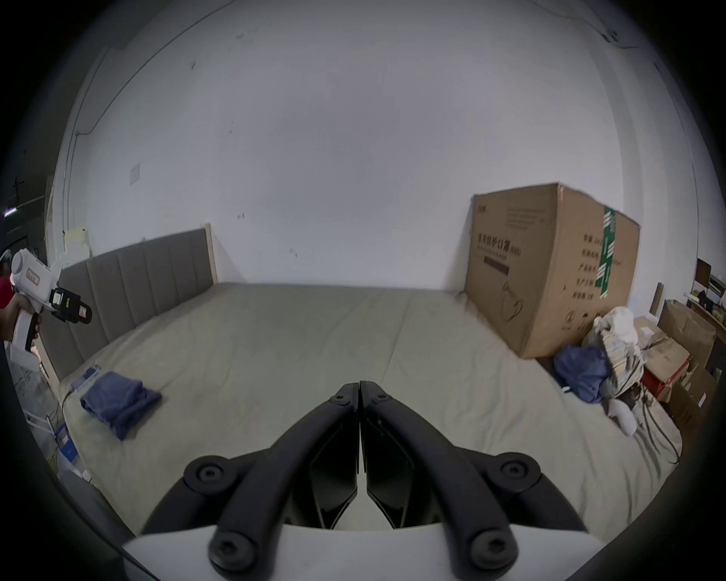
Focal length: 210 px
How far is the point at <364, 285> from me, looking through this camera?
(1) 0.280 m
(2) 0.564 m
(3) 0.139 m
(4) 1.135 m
(4)
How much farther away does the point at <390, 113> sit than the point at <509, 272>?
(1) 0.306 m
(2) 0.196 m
(2)
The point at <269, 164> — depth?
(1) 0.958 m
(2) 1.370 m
(1)
